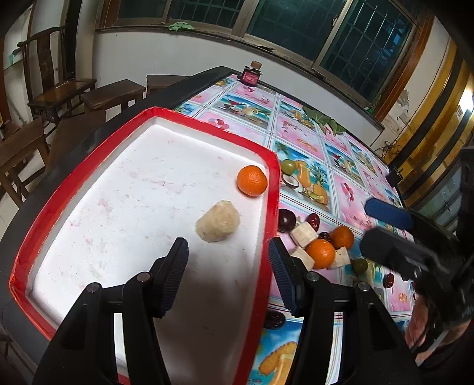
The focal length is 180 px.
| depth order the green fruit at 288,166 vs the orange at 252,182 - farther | the green fruit |
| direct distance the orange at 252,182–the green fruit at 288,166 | 10 centimetres |
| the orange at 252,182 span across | 3 centimetres |
